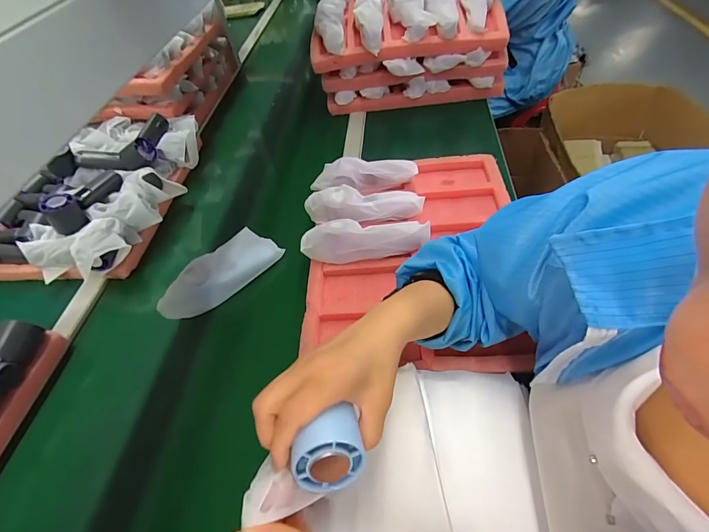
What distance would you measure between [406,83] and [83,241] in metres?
0.758

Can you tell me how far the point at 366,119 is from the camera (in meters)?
0.960

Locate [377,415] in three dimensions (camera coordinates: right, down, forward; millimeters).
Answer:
(18, 118, 288)

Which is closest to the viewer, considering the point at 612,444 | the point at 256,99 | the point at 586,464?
the point at 612,444

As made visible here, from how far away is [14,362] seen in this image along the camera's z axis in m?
0.515

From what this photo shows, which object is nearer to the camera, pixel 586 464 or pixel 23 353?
pixel 586 464

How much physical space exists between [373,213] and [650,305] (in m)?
0.432

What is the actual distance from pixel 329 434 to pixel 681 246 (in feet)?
0.799

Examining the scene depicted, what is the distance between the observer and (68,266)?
65.1cm

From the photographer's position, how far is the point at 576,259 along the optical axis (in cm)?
25.6

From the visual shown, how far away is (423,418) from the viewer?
15.22 inches

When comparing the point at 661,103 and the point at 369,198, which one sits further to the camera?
the point at 661,103

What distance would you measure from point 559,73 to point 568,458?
58.02 inches

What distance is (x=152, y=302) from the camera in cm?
73.3

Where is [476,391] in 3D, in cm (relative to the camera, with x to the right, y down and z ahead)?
(14.4, 14.8, 42.9)

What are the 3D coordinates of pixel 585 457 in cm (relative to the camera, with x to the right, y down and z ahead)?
(17.5, 14.5, 27.6)

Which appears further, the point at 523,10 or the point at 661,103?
the point at 661,103

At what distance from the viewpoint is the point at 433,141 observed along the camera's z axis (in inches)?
40.27

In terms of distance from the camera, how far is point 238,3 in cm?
158.5

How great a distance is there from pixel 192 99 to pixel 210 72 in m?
0.168

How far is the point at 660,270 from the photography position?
8.42 inches

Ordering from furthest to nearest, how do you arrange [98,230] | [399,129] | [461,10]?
[399,129], [461,10], [98,230]

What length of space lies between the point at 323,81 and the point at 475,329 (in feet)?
2.383
